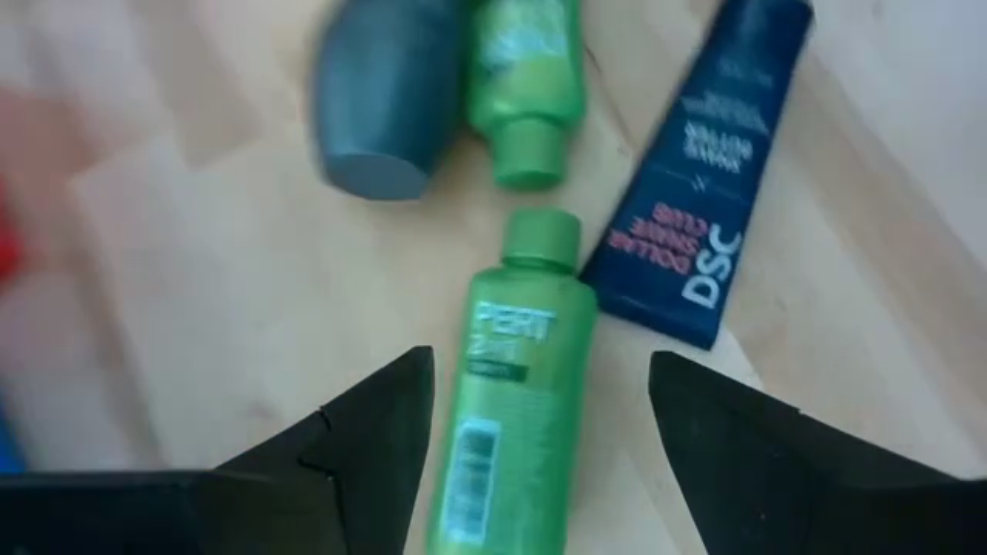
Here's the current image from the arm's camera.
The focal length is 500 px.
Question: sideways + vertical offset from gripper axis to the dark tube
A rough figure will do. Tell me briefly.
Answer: That's 6 cm right and 3 cm up.

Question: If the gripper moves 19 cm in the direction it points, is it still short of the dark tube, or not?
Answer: no

